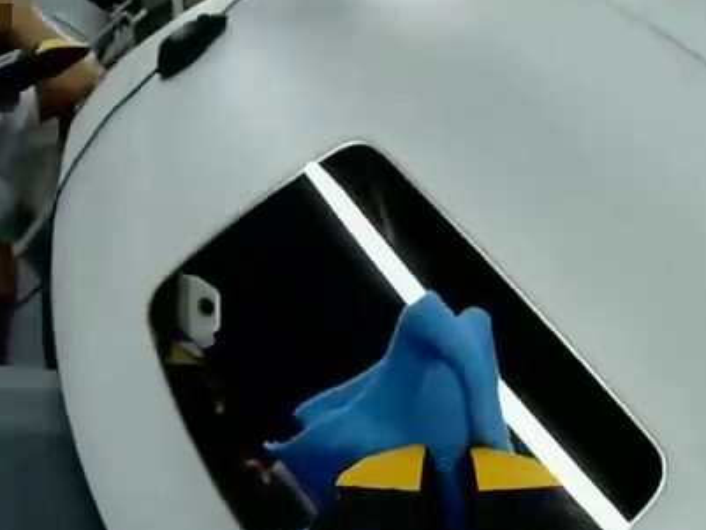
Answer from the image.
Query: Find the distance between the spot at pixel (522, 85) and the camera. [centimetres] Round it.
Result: 20 cm
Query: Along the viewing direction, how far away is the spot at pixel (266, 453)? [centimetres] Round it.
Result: 14 cm
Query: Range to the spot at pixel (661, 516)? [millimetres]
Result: 85 mm
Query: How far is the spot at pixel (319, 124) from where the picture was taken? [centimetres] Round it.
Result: 22 cm
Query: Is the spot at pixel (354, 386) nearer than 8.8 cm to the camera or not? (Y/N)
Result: N
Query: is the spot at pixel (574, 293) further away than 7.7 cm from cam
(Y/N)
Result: Y
